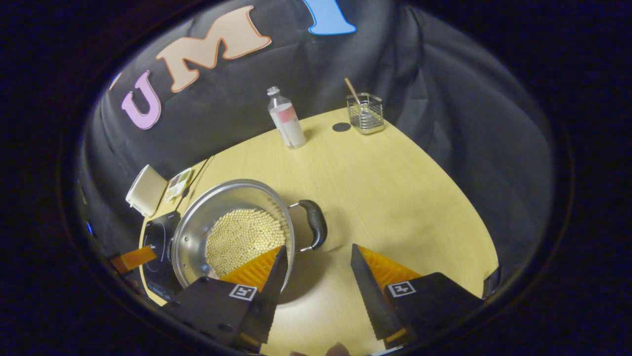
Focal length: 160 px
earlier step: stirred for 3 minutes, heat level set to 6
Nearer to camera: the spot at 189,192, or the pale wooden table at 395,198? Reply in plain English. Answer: Looking at the spot at 189,192 and the pale wooden table at 395,198, the camera sits closer to the pale wooden table at 395,198.
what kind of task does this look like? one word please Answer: cooking
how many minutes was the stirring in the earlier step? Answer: the stirring went on for 3 minutes.
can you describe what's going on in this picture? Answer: a two-fingered gripper is reaching over a pale wooden table, close to a big metal pot with lots of small beige pieces in it. further back there's a bottle and a small wire basket with a stick poking out. dark fabric hangs behind the table with big colourful letters on it.
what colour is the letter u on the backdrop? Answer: pinkish purple
